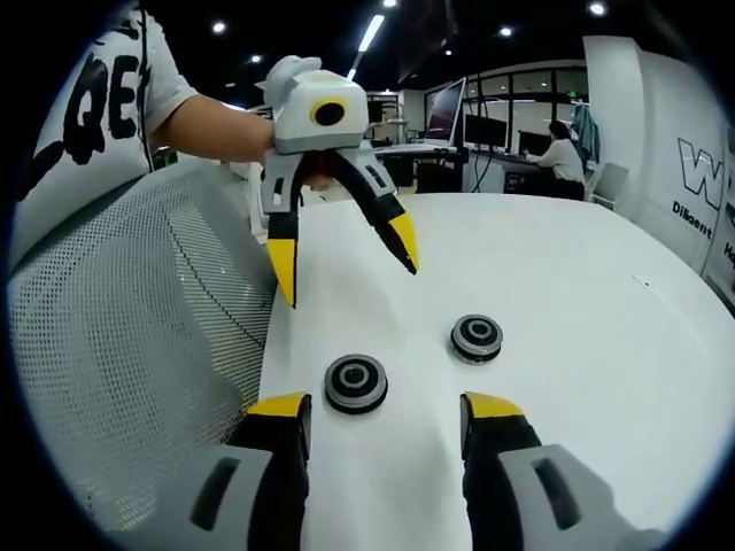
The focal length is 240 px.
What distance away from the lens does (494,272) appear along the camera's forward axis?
0.280m

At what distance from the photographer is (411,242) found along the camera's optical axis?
0.192m

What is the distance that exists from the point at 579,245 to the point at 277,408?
1.718 feet

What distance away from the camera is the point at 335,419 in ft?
0.465

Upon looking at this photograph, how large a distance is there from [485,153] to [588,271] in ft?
6.942

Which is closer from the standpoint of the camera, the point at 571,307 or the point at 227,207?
the point at 571,307

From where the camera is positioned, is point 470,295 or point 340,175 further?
point 470,295

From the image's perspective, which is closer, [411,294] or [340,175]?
[340,175]

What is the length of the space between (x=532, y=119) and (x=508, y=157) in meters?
1.738

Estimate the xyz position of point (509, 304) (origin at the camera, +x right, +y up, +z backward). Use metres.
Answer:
(0.137, -0.023, -0.229)

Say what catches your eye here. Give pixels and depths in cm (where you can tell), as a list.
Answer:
- white lettered sleeve (105, 93)
- seated person (563, 155): 132.3 cm

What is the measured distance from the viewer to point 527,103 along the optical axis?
7.744 feet

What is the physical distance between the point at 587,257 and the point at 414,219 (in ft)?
1.096

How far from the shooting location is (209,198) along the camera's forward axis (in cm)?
21.6

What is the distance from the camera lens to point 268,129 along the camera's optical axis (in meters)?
0.190

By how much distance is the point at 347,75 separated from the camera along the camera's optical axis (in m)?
3.199

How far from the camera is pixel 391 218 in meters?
0.188

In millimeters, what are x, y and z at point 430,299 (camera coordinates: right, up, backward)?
(52, -17, -245)
